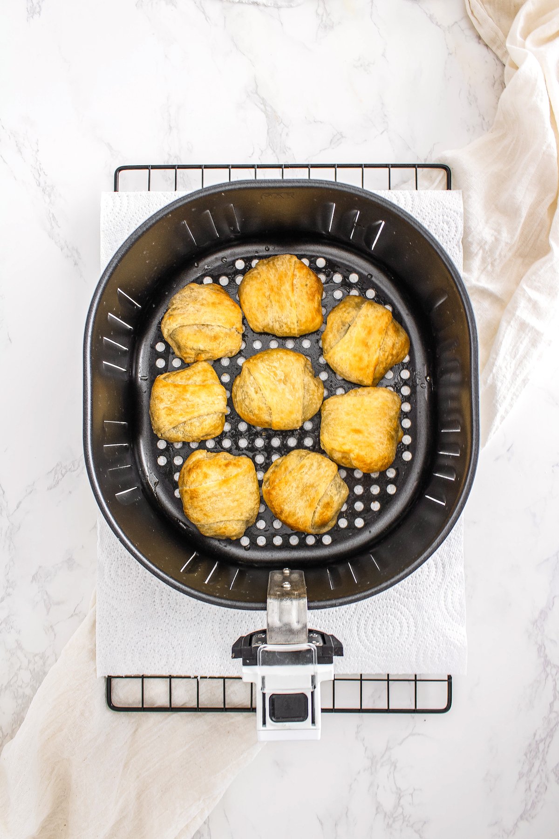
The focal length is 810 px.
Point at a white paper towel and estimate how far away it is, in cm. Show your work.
Location: (214, 630)
Opposite edges: (237, 674), (381, 194)
Apparent size = sqrt((381 - 237)^2 + (674 - 194)^2) = 501 px
Real size ≈ 35.1 cm
Depth = focal length * real size / apparent size = 810 * 35.1 / 501 = 56.7 cm
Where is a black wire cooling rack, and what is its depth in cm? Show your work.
Location: (235, 687)
Opposite edges: (252, 708), (282, 167)
Apparent size = sqrt((282 - 252)^2 + (708 - 167)^2) = 542 px
Real size ≈ 39.9 cm
Depth = focal length * real size / apparent size = 810 * 39.9 / 542 = 59.6 cm
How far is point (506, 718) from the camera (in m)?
0.614
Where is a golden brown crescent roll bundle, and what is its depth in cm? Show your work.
Location: (277, 390)
Opposite edges: (231, 392), (323, 388)
Apparent size = sqrt((323 - 231)^2 + (392 - 388)^2) = 92 px
Real size ≈ 6.3 cm
Depth = focal length * real size / apparent size = 810 * 6.3 / 92 = 55.5 cm
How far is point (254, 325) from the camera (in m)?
0.567
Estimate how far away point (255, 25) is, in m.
0.623
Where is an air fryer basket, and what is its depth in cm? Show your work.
Location: (345, 268)
Opposite edges: (268, 180), (312, 607)
Apparent size = sqrt((312 - 268)^2 + (607 - 180)^2) = 429 px
Real size ≈ 29.7 cm
Depth = focal length * real size / apparent size = 810 * 29.7 / 429 = 56.1 cm
